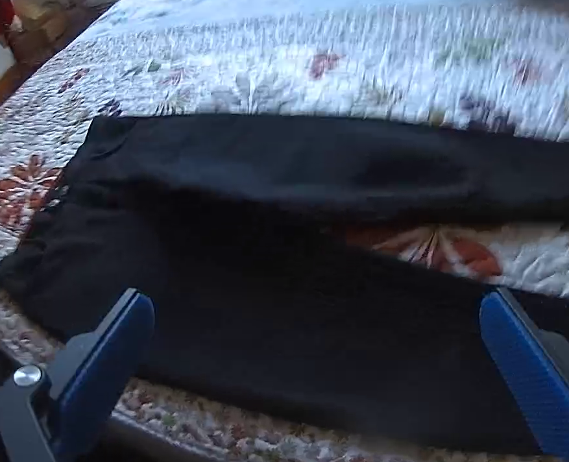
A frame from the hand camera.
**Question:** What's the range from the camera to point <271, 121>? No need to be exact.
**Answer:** I'd say 48 centimetres.

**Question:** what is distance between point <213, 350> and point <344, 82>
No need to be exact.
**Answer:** Best guess: 38 centimetres.

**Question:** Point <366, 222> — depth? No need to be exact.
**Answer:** Roughly 35 centimetres.

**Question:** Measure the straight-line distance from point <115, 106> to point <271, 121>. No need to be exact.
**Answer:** I'd say 32 centimetres.

